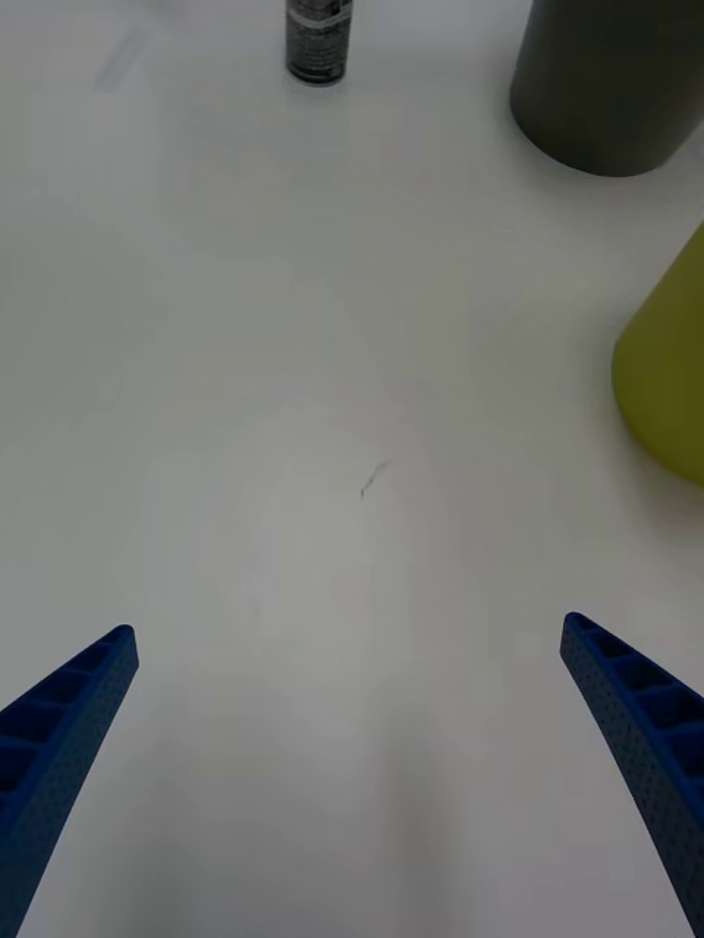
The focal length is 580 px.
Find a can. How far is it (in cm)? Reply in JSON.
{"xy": [316, 40], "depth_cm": 43.7}
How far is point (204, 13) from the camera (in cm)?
48.9
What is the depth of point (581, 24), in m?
0.395
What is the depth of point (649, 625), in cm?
34.4
